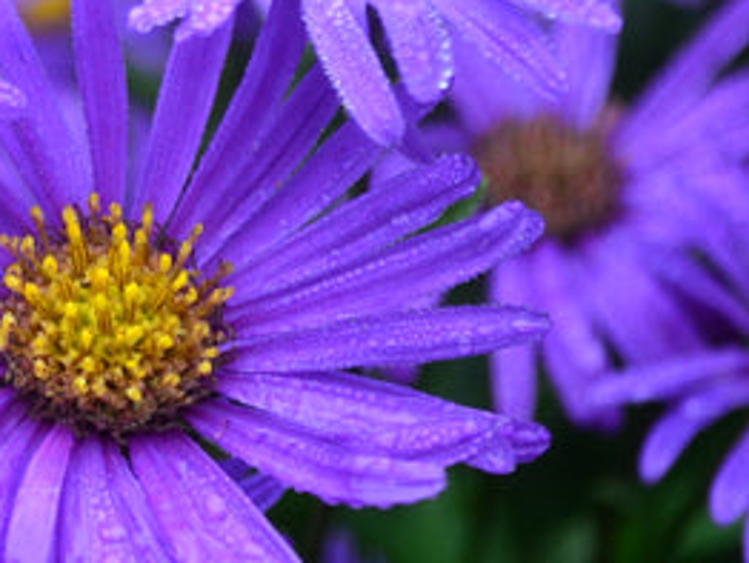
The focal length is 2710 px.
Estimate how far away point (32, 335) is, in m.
0.15
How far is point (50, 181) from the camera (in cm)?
15.6
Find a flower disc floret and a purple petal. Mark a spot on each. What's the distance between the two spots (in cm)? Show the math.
Flower disc floret: at (107, 321), depth ≈ 15.5 cm
Purple petal: at (393, 338), depth ≈ 14.1 cm
Offset across the image ≈ 1.5 cm
Depth offset = 15.5 − 14.1 = 1.4 cm
Distance = √(offset across the image² + depth offset²) = √(1.5² + 1.4²) = 2.1 cm
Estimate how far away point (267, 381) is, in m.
0.15
